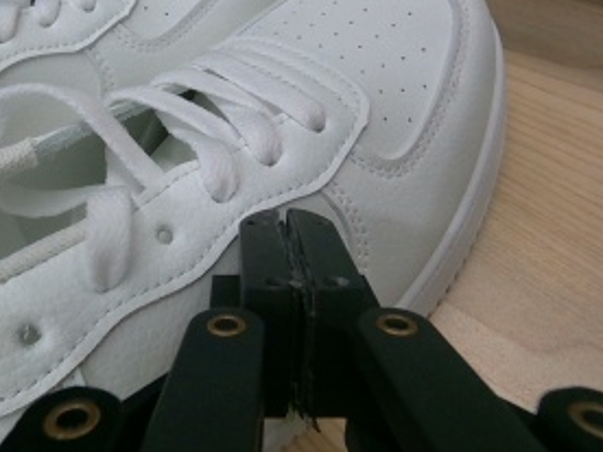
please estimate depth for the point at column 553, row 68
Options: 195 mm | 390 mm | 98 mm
195 mm
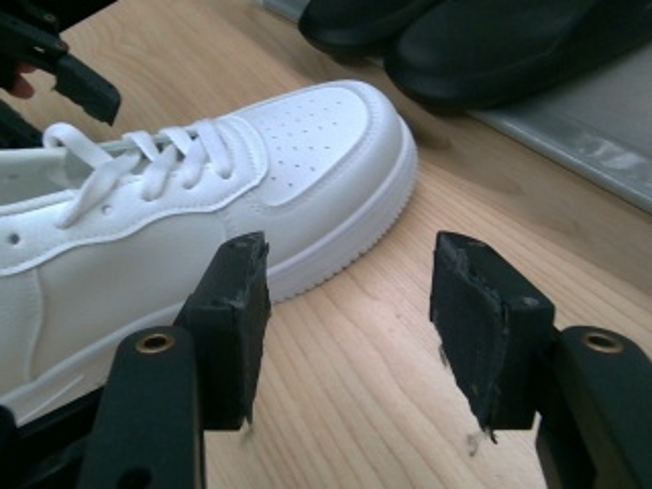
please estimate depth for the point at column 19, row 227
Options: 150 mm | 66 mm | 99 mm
150 mm
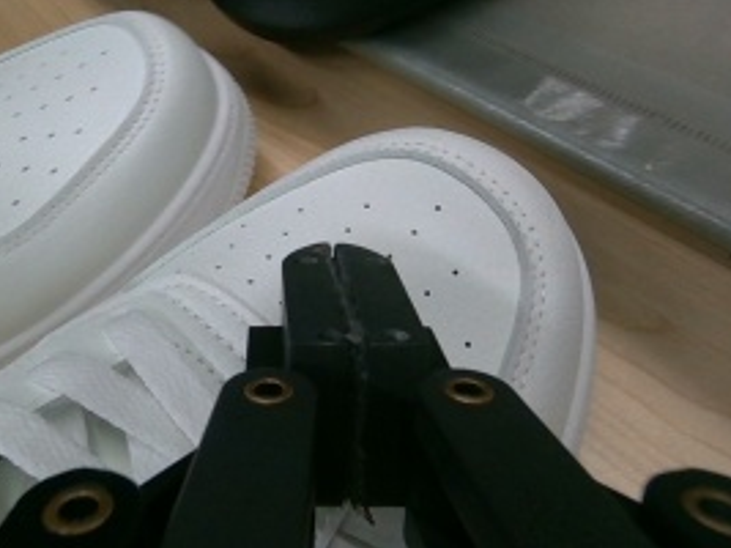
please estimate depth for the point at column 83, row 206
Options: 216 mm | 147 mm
147 mm
